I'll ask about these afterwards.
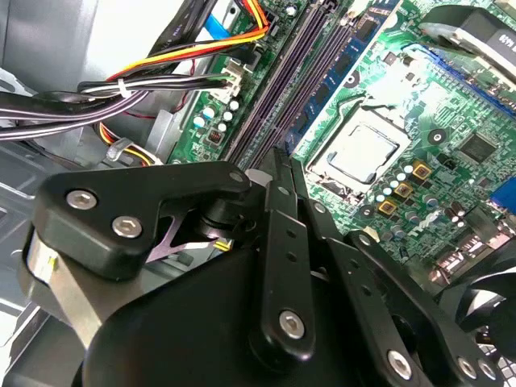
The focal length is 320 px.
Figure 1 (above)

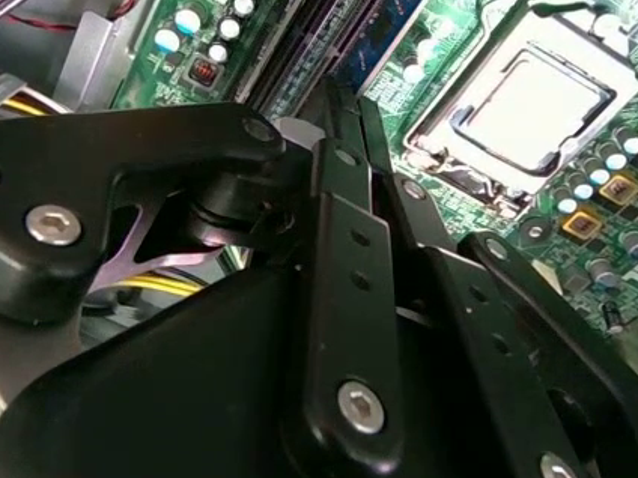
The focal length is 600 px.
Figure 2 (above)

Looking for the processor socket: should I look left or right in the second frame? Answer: right
